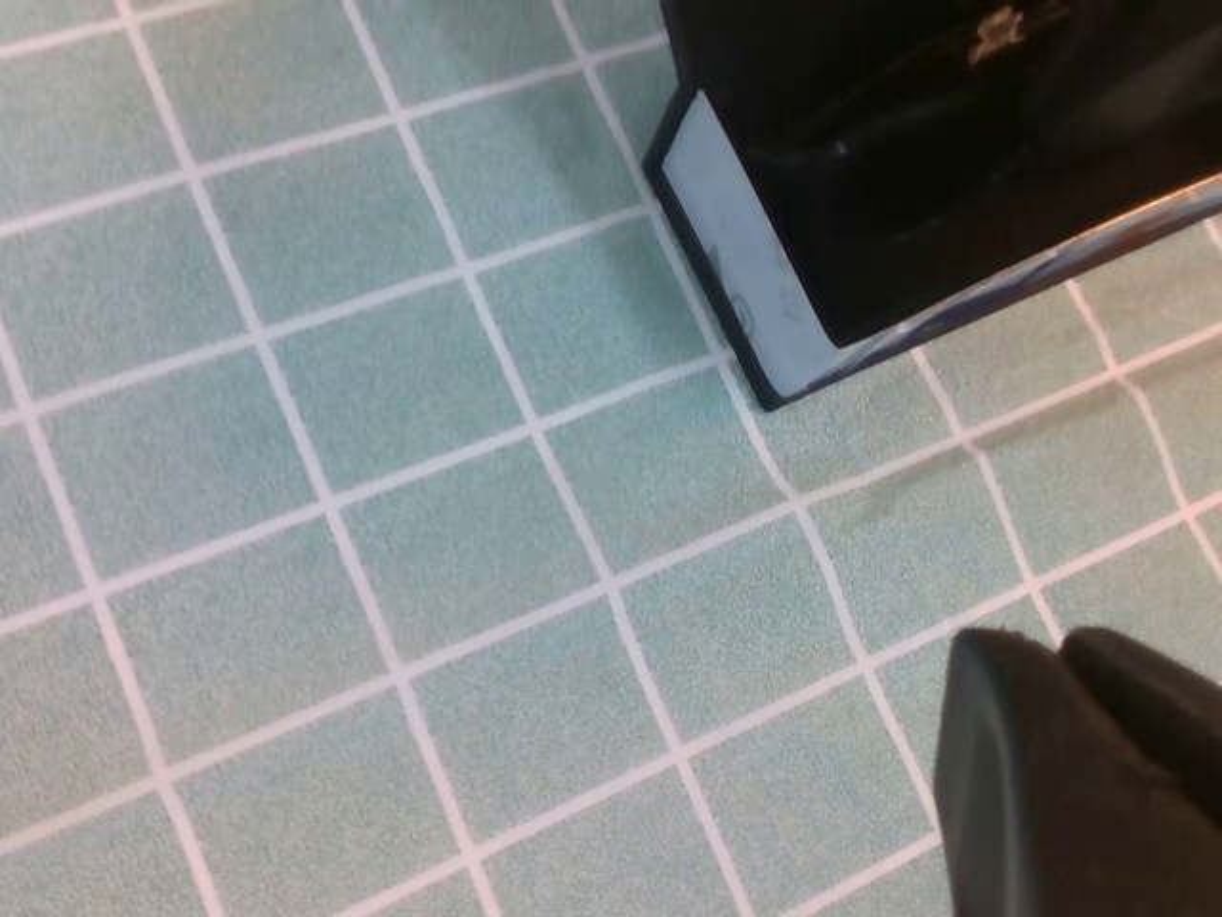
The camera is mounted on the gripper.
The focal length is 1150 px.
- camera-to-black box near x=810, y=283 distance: 24.0 centimetres
